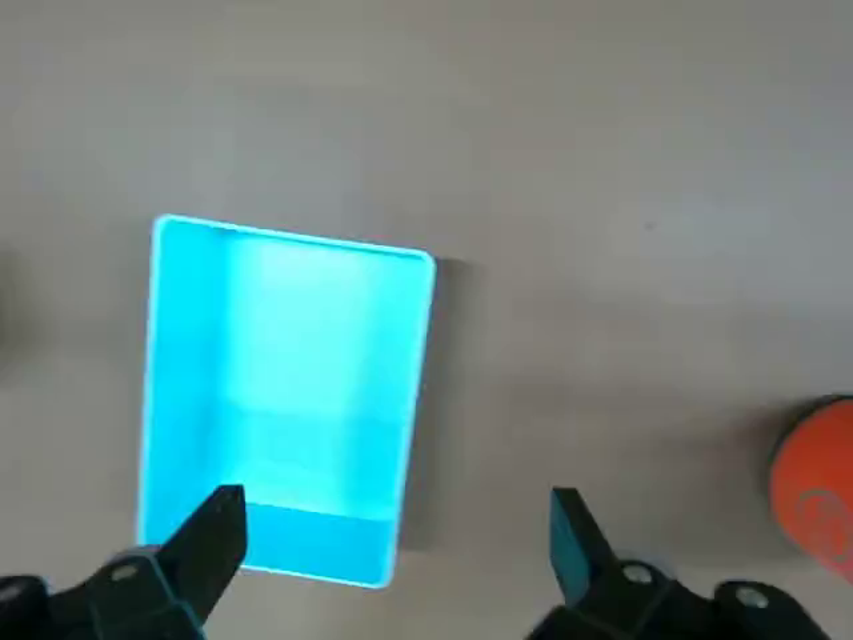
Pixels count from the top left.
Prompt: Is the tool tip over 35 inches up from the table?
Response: no

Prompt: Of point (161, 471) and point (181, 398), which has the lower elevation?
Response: point (181, 398)

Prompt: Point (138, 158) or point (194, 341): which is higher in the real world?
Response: point (194, 341)

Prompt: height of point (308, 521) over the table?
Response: 0.6 inches

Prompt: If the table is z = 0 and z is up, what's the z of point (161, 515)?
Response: 2.9 inches

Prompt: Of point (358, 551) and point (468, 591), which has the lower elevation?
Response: point (468, 591)

